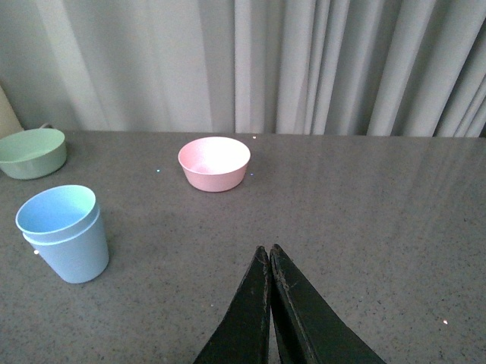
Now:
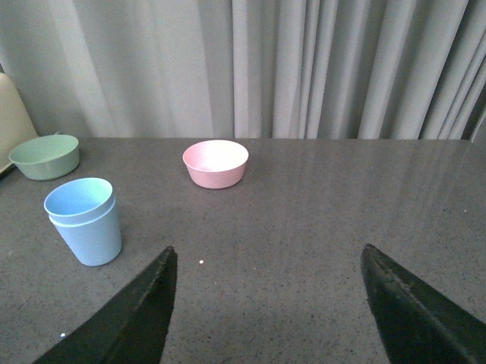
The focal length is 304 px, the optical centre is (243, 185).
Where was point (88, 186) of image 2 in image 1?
[68, 195]
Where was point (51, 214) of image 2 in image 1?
[24, 232]
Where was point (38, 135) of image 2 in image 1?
[21, 126]
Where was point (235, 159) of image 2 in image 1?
[235, 159]
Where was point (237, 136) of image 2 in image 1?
[238, 131]
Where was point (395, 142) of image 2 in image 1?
[408, 139]
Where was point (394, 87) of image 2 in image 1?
[410, 80]
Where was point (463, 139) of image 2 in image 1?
[482, 136]
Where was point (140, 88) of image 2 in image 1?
[133, 78]
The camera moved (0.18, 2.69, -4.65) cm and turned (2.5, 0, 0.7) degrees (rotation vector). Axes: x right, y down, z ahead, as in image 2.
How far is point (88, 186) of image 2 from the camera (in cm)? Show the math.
In image 1: (68, 195)
Lens distortion: small
Without the rotation = (68, 195) rotated by (-2.5, 0, -0.7) degrees = (68, 210)
Parallax in y = 210 − 186 = 24 px
Pixels from centre = 210 − 185 = 25 px
Depth = (focal length × move down − pixels from centre × move ahead) / parallax = (304 × 2.69 − 25 × (-4.65)) / 24 = (817.76 − (-116.25)) / 24 = 934.01 / 24 = 38.9 cm
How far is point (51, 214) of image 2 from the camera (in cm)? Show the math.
In image 1: (24, 232)
Lens distortion: small
Without the rotation = (24, 232) rotated by (-2.5, 0, -0.7) degrees = (23, 248)
Parallax in y = 248 − 214 = 34 px
Pixels from centre = 248 − 185 = 63 px
Depth = (focal length × move down − pixels from centre × move ahead) / parallax = (304 × 2.69 − 63 × (-4.65)) / 34 = (817.76 − (-292.95)) / 34 = 1110.71 / 34 = 32.7 cm
